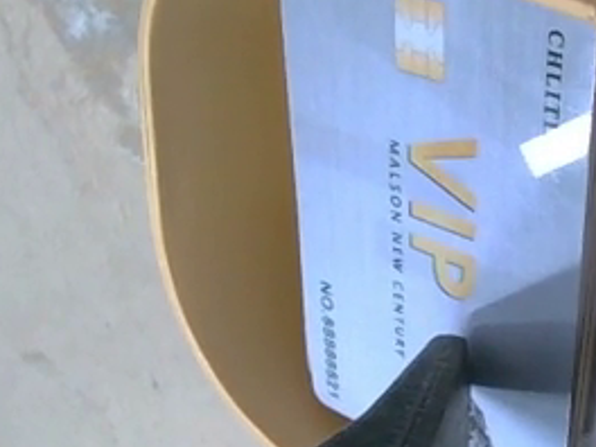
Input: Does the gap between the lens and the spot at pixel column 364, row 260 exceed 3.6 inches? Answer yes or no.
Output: yes
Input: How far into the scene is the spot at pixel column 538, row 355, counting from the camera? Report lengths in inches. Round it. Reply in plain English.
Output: In this image, the depth of the spot at pixel column 538, row 355 is roughly 5 inches.
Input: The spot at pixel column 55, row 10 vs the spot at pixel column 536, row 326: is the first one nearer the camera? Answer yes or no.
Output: no
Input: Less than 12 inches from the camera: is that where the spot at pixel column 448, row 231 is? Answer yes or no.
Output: yes
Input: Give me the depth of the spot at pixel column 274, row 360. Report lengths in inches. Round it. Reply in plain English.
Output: The spot at pixel column 274, row 360 sits 7 inches from the camera.
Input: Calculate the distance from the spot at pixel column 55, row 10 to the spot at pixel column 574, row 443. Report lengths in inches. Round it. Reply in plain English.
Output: The segment joining the spot at pixel column 55, row 10 and the spot at pixel column 574, row 443 has a length of 7 inches.
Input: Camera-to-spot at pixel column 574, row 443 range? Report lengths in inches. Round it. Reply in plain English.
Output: From the look of it, the spot at pixel column 574, row 443 is 6 inches from the camera.
